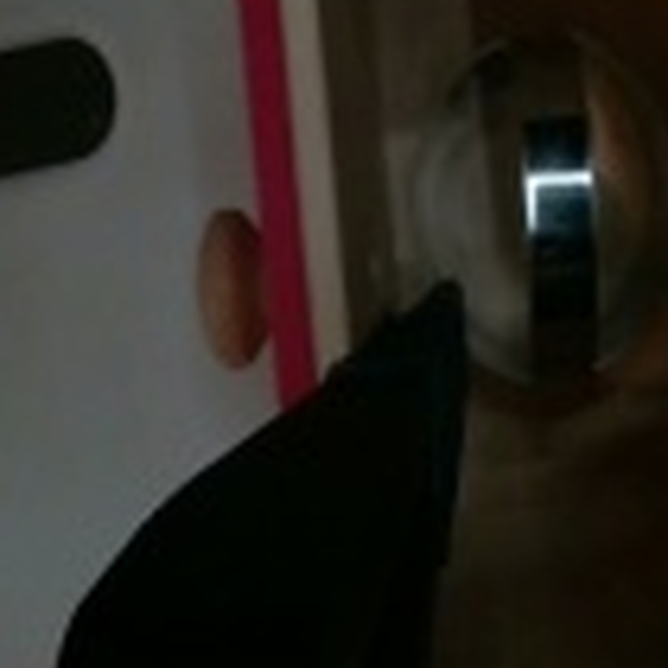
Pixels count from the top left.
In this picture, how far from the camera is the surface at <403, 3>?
Around 23.2 centimetres.
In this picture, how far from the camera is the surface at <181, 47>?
Around 25.0 centimetres.
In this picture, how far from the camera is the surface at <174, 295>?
Around 25.4 centimetres.
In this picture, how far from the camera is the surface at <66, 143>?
Around 25.5 centimetres.
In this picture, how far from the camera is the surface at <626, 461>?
Around 23.3 centimetres.
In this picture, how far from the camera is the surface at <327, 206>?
Around 15.2 centimetres.
